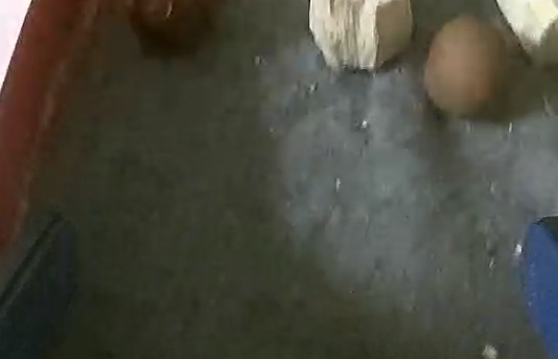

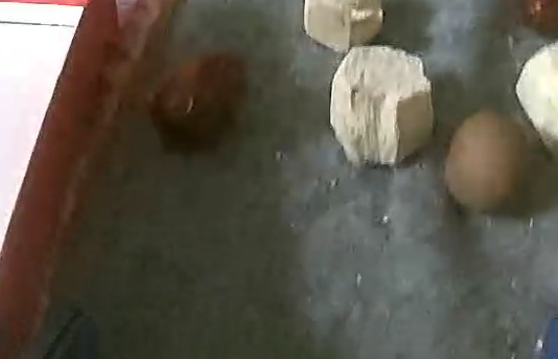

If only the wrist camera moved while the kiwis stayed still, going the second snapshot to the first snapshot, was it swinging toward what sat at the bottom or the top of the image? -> the bottom
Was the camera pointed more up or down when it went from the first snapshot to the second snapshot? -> up
